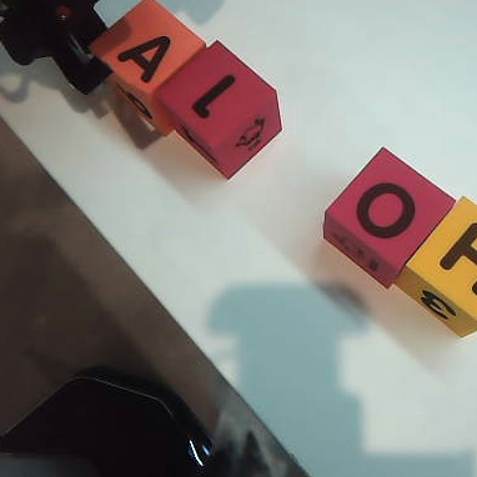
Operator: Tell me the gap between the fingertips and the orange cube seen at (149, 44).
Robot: 11.5 inches
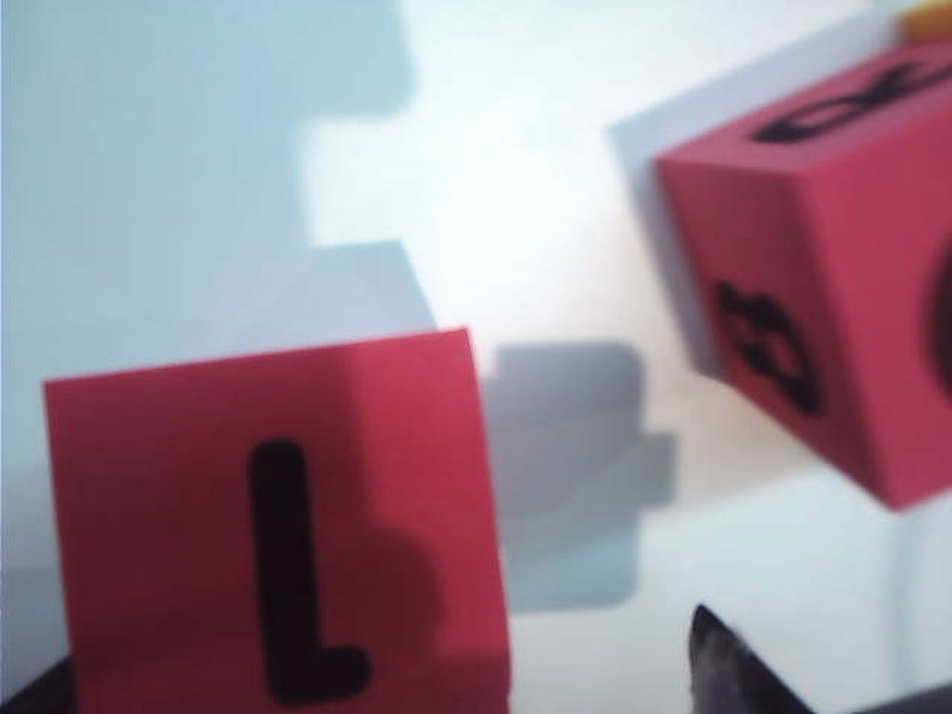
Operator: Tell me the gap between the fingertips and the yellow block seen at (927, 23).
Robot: 5.2 inches
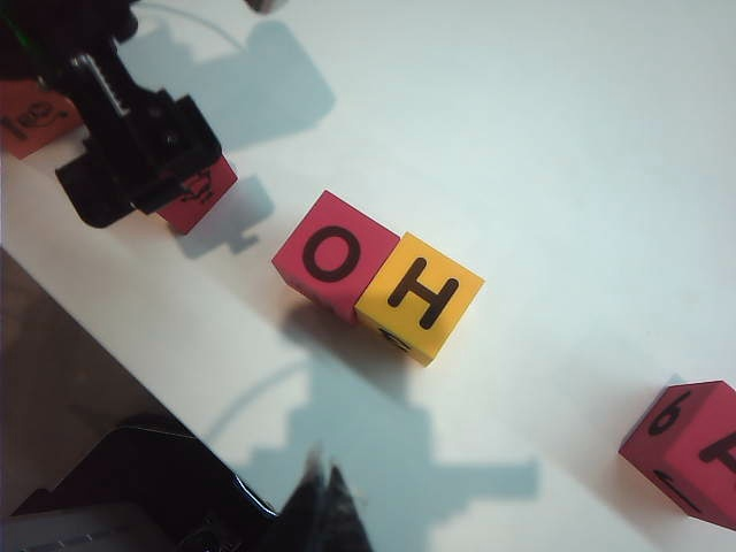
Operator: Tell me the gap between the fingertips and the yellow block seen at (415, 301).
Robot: 7.0 inches
